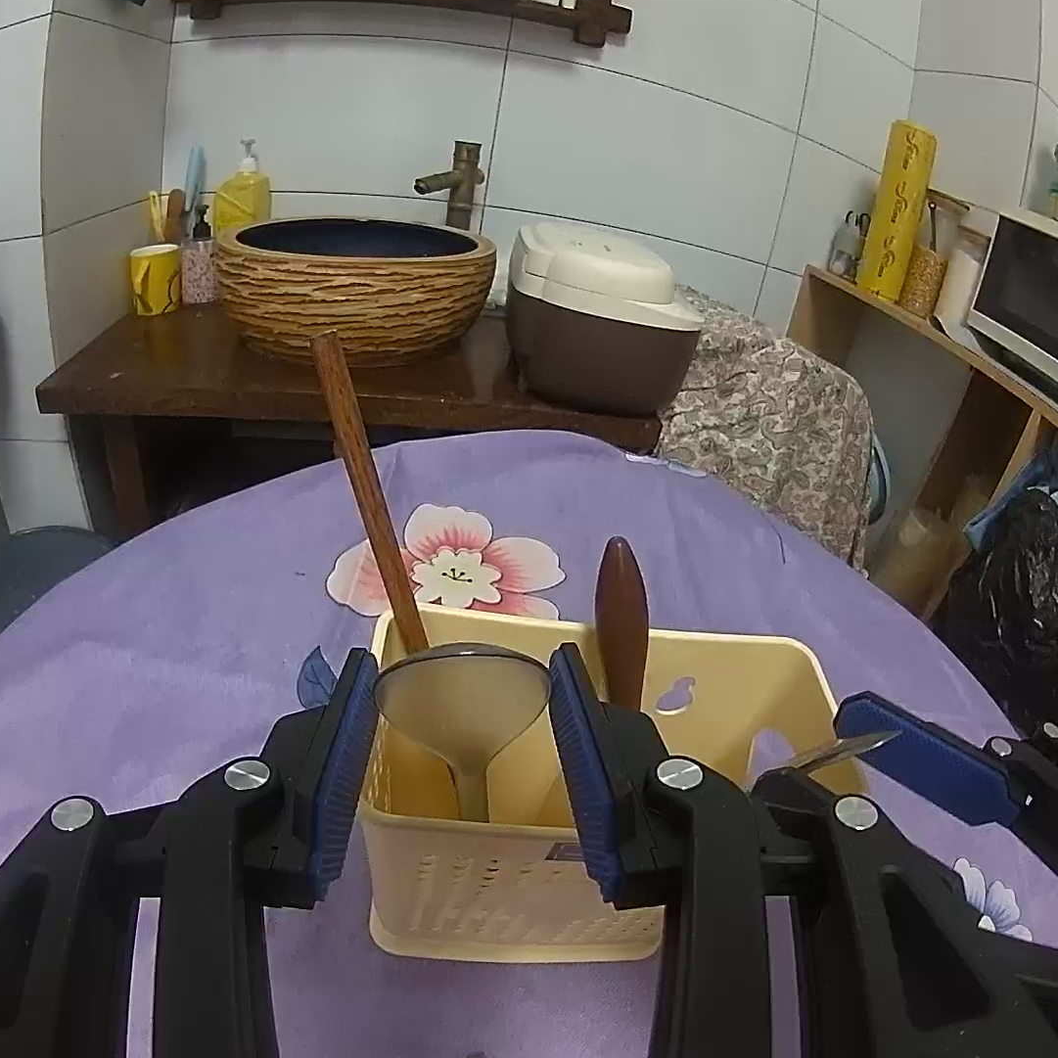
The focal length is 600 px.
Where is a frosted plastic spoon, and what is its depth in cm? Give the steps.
Pixel: (460, 698)
Opposite edges: (378, 677), (508, 744)
Size in pixels = sqrt((508 - 378)**2 + (744 - 677)**2) = 146 px
Physical size ~ 3.0 cm
Depth = focal length * physical size / size in pixels = 600 * 3.0 / 146 = 12.3 cm
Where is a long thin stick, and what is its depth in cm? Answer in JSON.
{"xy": [341, 397], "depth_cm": 14.5}
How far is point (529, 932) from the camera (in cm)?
18.0
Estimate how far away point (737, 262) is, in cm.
104.1
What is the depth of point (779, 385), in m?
0.68
